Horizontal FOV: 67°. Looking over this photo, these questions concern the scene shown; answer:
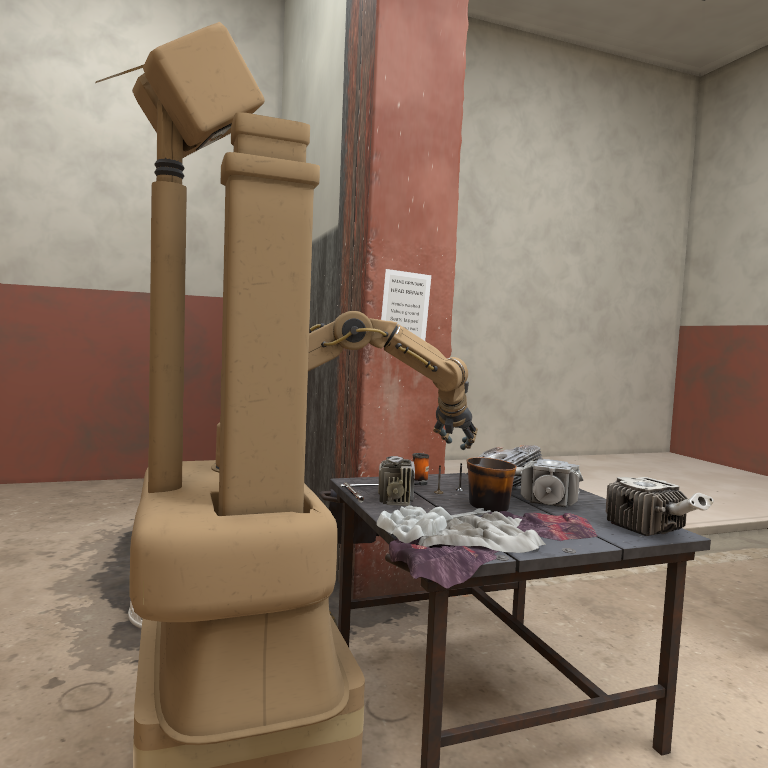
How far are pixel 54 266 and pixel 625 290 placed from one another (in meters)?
3.60

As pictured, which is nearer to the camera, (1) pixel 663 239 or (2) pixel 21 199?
(2) pixel 21 199

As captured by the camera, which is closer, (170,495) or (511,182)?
(170,495)

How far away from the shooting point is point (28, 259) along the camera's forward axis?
9.472ft

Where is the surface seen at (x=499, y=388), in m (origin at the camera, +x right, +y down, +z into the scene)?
(0.769, 0.030, 3.878)

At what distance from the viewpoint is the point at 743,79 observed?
390.6 centimetres

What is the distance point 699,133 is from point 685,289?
1122 mm

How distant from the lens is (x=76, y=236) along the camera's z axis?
2.95 metres

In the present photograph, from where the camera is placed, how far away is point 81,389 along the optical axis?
3.02 meters

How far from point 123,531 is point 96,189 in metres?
1.75

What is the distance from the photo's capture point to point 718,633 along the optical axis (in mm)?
1687

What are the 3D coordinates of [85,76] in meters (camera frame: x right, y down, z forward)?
(-1.487, -1.532, 2.903)

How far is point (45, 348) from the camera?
294.5cm

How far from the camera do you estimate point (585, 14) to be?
11.475 feet

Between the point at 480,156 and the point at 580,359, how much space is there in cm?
153.4

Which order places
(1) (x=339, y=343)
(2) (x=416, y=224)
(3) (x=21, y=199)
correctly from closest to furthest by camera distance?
(1) (x=339, y=343)
(2) (x=416, y=224)
(3) (x=21, y=199)

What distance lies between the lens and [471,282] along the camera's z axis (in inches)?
147.16

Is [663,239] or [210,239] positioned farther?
[663,239]

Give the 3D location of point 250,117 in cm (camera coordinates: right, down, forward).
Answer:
(-18.9, -37.7, 82.4)

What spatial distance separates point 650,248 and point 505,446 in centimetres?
180.5

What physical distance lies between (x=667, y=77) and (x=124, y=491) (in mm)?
4441

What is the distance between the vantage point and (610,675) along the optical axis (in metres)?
1.45

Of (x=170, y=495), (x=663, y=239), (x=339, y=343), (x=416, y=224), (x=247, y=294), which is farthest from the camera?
(x=663, y=239)
